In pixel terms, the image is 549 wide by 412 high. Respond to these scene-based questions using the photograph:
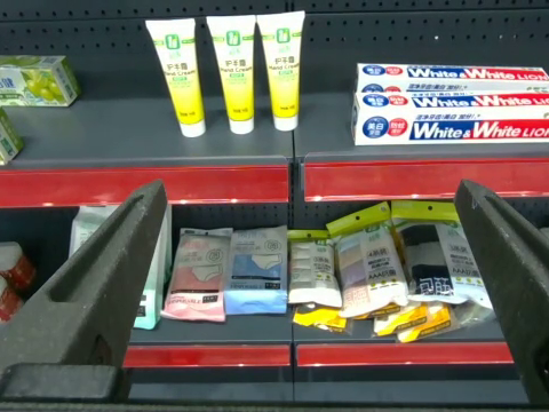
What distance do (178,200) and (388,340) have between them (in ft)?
1.569

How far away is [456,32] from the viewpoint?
575 millimetres

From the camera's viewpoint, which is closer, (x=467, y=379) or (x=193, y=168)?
(x=193, y=168)

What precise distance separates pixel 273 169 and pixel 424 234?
44.2cm

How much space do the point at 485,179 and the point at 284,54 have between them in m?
0.241

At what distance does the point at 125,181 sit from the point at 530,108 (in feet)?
1.357

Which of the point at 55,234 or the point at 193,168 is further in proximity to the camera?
the point at 55,234

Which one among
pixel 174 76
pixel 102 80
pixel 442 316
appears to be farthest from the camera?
pixel 442 316

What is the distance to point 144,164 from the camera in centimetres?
39.2

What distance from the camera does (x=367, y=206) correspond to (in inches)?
32.18

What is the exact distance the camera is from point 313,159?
38.3cm

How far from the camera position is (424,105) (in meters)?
0.369

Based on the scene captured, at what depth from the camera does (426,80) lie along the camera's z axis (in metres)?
0.414

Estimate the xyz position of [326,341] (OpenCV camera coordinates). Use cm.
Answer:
(9.4, 24.4, 68.1)

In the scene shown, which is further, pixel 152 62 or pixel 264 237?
pixel 264 237

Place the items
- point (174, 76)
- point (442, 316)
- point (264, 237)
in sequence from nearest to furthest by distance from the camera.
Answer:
1. point (174, 76)
2. point (442, 316)
3. point (264, 237)

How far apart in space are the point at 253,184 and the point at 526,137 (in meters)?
0.291

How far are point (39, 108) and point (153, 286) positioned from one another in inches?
14.22

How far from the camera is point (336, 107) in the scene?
0.464 m

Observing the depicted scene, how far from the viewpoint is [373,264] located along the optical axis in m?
0.701

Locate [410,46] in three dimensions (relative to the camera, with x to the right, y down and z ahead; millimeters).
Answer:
(212, -250, 588)

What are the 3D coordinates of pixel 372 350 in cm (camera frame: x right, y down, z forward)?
(17.6, 26.1, 67.9)

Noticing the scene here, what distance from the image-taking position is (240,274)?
73.8 cm
